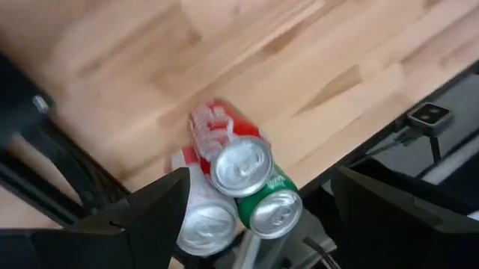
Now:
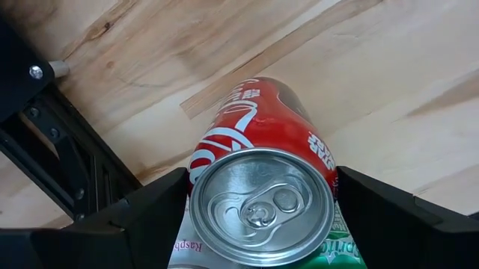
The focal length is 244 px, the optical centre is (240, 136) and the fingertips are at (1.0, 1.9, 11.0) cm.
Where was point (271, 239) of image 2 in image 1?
[249, 179]
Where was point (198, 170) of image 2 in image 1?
[211, 154]
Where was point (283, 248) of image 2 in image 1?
[254, 182]
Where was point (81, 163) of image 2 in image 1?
[83, 173]
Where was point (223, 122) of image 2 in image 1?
[215, 127]
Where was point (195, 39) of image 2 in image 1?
[168, 75]
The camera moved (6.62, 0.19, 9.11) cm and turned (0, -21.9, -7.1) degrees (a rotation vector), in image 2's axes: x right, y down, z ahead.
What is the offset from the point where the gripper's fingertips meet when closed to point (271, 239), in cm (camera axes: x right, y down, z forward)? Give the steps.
Match in image 1: (249, 179)
Lens distortion: small
Without the rotation = (249, 179) rotated by (0, 21.9, 7.1) degrees = (342, 190)
Parallax in x = 342 - 271 = 71 px
Pixels from centre = 342 - 240 = 102 px
Depth = (focal length * move right - pixels from centre * move ahead) / parallax = (244 * 6.62 - 102 * 9.11) / 71 = (1615.28 - 929.22) / 71 = 686.06 / 71 = 9.7 cm
Right of the camera = (x - centre x) * depth / focal length = (271 - 240) * 9.7 / 244 = 1.2 cm
Down from the camera = (y - centre y) * depth / focal length = (239 - 136) * 9.7 / 244 = 4.1 cm
From the fingertips = (right, down, depth) - fingertips = (1.2, 4.1, 9.7) - (1.0, 1.9, 11.0) = (0.2, 2.2, -1.3) cm
Between the fingers? maybe
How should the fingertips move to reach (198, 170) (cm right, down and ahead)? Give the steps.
Match in image 1: (211, 154)
Lens distortion: small
Without the rotation = (211, 154) rotated by (0, 21.9, 7.1) degrees = (304, 157)
Parallax in x = 304 - 198 = 106 px
Pixels from centre = 304 - 240 = 64 px
Depth = (focal length * move right - pixels from centre * move ahead) / parallax = (244 * 6.62 - 64 * 9.11) / 106 = (1615.28 - 583.04) / 106 = 1032.24 / 106 = 9.7 cm
Right of the camera = (x - centre x) * depth / focal length = (198 - 240) * 9.7 / 244 = -1.7 cm
Down from the camera = (y - centre y) * depth / focal length = (170 - 136) * 9.7 / 244 = 1.4 cm
From the fingertips = (right, down, depth) - fingertips = (-1.7, 1.4, 9.7) - (1.0, 1.9, 11.0) = (-2.7, -0.5, -1.3) cm
Between the fingers? maybe
